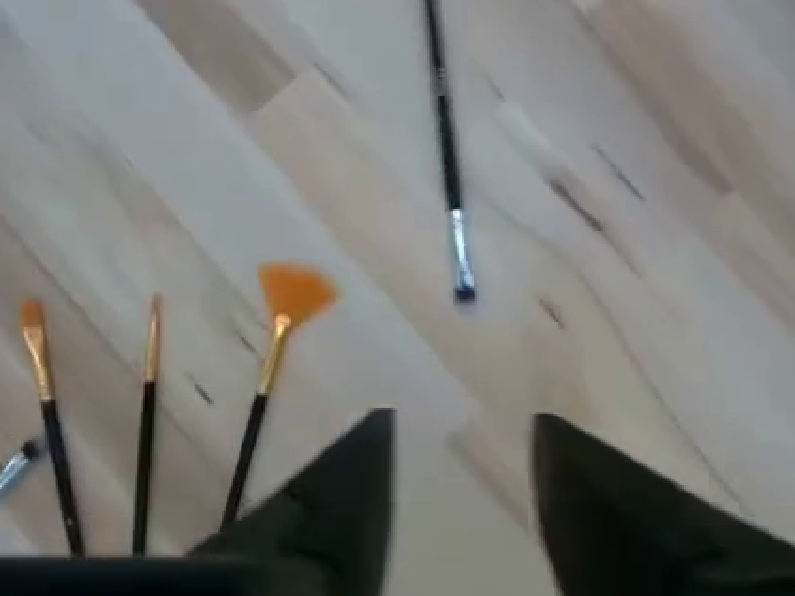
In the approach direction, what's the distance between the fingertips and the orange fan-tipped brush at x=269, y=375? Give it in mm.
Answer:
128 mm
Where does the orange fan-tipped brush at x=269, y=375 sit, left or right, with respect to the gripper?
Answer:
left
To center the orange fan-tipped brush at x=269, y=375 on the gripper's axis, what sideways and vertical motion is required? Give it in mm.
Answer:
left 67 mm and down 46 mm
